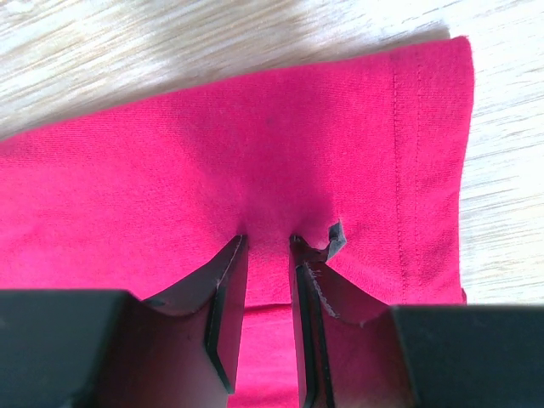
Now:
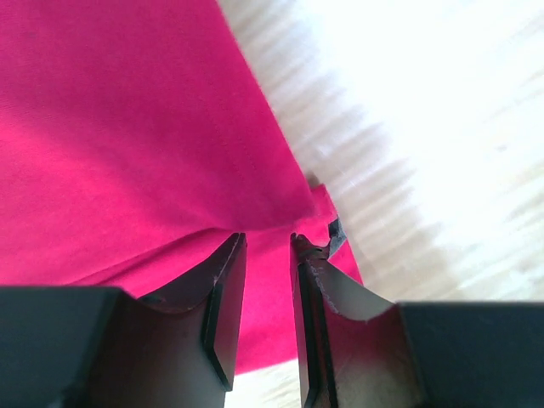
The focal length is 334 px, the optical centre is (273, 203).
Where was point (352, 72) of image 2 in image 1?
out of view
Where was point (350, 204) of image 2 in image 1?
hidden
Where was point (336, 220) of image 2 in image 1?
hidden
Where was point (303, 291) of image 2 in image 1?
on the gripper
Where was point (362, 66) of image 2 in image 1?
out of view
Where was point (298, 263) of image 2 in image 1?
on the gripper
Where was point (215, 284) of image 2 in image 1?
on the gripper
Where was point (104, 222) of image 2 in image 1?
hidden
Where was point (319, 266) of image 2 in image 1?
on the gripper
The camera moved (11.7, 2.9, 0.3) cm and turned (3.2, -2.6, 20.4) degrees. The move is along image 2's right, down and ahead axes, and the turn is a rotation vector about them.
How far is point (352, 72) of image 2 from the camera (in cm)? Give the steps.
In image 1: out of view, so can't triangulate
Depth ≈ 13.1 cm
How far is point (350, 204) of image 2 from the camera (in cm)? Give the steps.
In image 1: hidden, so can't triangulate
Depth ≈ 16.4 cm
